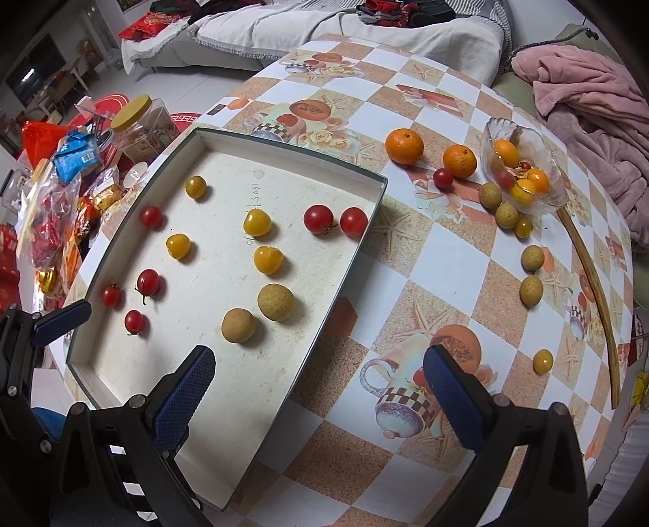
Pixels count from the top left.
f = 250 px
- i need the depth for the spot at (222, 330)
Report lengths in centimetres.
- 17 cm.
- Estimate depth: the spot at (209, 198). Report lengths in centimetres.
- 22 cm.
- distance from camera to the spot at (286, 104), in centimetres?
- Approximately 26 cm.
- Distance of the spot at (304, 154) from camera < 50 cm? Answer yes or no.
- Yes
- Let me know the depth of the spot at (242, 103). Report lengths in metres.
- Its depth is about 0.27 m.
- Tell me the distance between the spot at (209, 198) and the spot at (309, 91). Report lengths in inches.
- Just about 8 in.
